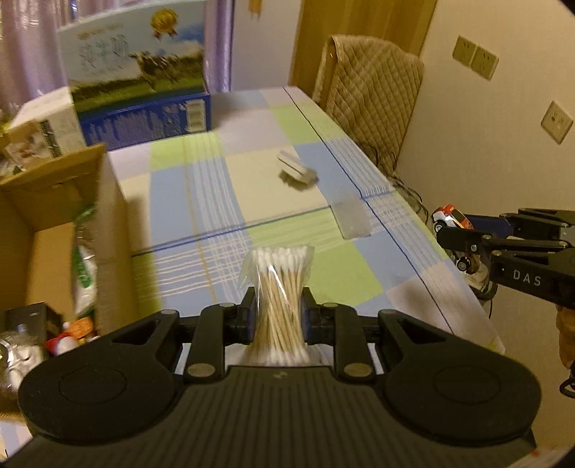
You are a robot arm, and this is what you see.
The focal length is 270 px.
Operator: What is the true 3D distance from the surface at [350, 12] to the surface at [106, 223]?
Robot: 0.805 metres
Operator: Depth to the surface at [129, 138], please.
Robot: 0.479 metres
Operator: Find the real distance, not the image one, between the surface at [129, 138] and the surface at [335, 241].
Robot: 0.459 metres
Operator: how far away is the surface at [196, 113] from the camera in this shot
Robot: 0.503 metres
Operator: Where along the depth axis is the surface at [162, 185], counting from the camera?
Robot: 0.442 metres
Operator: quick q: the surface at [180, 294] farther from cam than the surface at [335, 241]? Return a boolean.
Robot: false
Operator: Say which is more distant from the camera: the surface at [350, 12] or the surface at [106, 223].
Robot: the surface at [350, 12]
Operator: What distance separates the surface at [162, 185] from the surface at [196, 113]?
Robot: 0.176 metres
